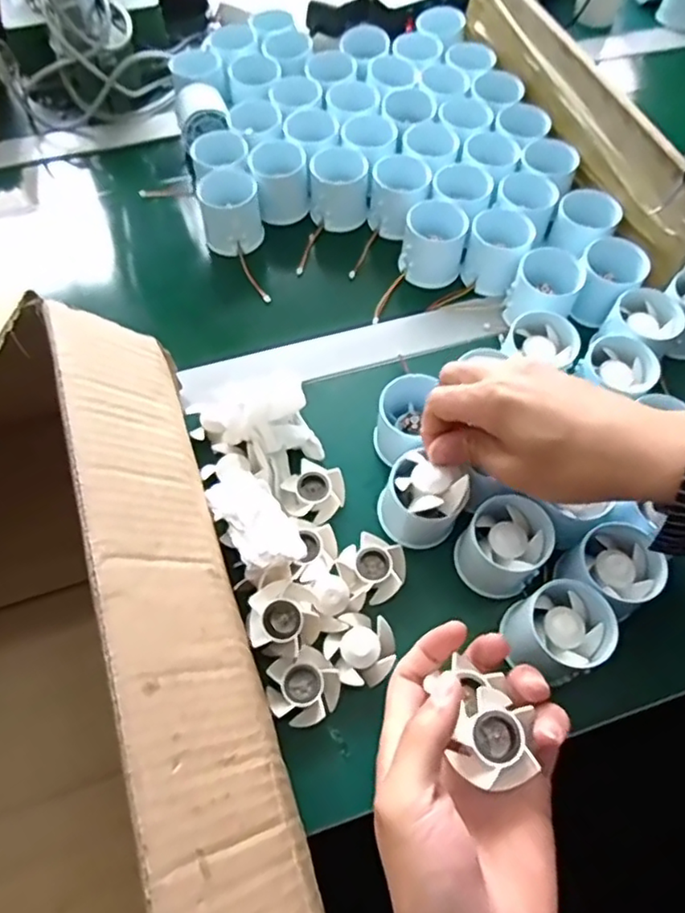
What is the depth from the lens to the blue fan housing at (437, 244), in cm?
54.2
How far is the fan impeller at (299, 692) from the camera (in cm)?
37.4
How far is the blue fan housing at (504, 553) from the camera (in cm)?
40.2
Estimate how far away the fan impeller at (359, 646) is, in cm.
38.5
